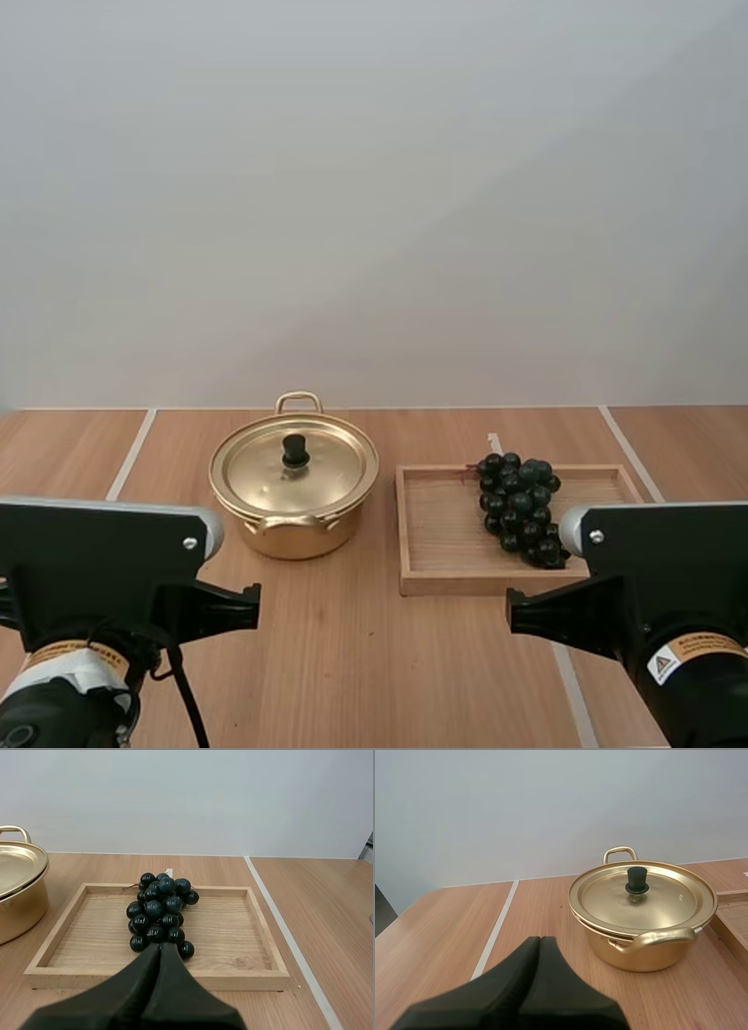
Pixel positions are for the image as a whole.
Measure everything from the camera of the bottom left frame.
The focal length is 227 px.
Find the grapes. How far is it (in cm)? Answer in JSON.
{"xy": [160, 910], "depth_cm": 25.6}
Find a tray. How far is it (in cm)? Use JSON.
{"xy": [265, 930], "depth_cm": 28.1}
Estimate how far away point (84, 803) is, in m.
0.421
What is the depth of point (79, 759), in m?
0.378
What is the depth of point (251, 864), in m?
0.469
